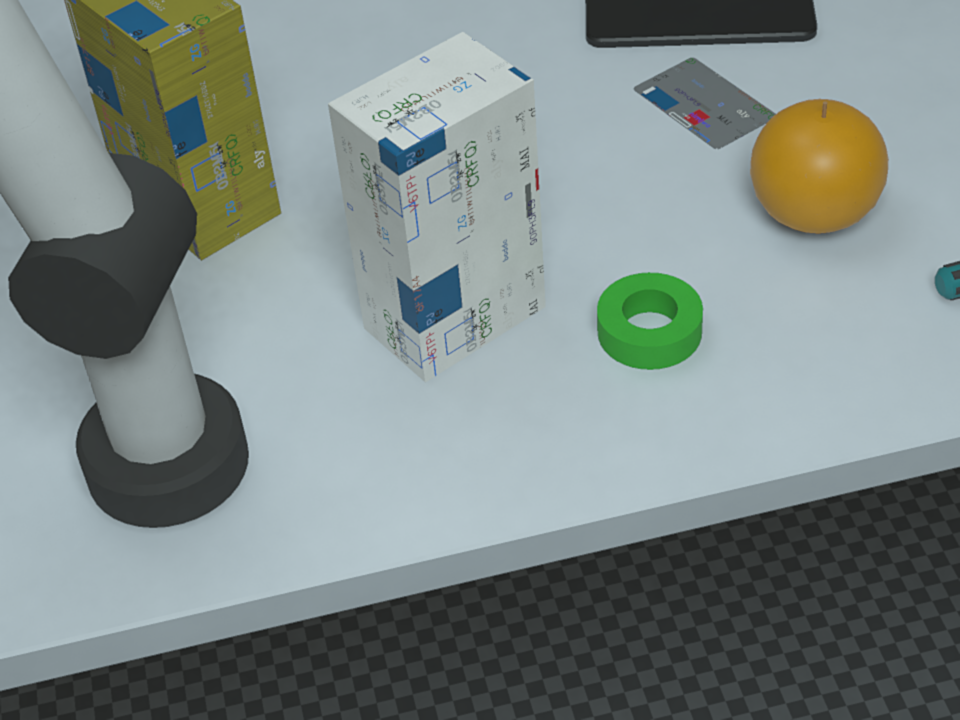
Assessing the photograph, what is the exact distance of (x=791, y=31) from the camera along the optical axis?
118.3cm

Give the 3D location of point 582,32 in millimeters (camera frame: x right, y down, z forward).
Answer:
(72, -230, 1212)

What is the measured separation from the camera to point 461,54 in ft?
3.021

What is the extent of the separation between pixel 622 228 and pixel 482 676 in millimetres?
825

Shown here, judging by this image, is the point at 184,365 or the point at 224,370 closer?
the point at 184,365

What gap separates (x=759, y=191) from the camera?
1.031 meters

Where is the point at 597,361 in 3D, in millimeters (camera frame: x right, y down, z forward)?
(67, 1, 990)

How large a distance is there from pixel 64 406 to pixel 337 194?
0.753 feet

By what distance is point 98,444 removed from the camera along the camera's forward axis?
0.924 m

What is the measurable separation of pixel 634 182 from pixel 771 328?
15.3 cm

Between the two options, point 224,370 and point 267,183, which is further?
point 267,183

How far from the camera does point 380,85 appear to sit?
907mm

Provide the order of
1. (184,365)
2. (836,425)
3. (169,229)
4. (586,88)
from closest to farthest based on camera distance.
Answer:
(169,229), (184,365), (836,425), (586,88)

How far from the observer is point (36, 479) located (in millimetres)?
956

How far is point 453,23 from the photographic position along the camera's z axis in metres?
1.229

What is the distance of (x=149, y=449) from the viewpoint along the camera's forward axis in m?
0.904

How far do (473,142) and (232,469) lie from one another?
0.217 meters
